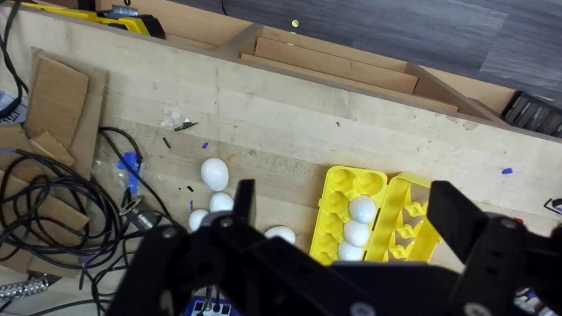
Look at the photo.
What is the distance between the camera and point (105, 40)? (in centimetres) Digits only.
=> 48.5
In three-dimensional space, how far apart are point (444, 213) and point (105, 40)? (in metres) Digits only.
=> 0.522
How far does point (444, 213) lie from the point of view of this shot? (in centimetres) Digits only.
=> 14.5
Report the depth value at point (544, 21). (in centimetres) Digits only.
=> 125.9
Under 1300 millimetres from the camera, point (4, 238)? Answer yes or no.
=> yes
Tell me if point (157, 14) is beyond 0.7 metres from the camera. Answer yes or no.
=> yes
